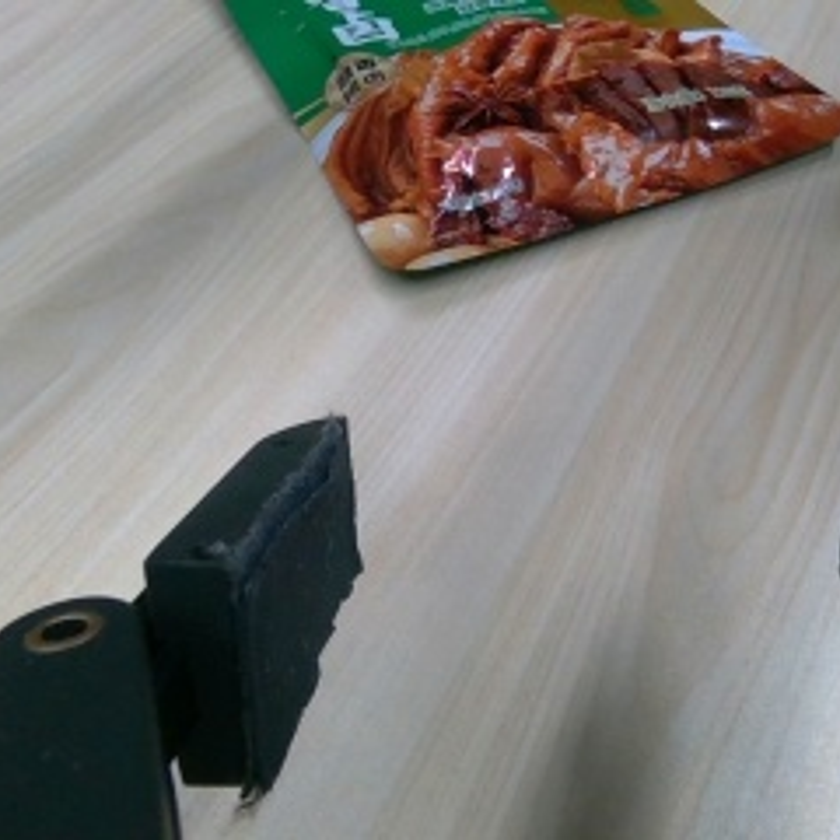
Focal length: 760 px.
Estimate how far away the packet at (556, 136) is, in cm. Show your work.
True size ≈ 16.6 cm
Edges: (306, 136), (838, 136)
Size in pixels = 838 − 306 = 532 px
Distance from the camera = focal length × true size ÷ size in pixels = 760 × 16.6 ÷ 532 = 23.7 cm
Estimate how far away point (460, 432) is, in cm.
17.8
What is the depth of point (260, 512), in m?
0.074
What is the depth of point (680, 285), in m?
0.206
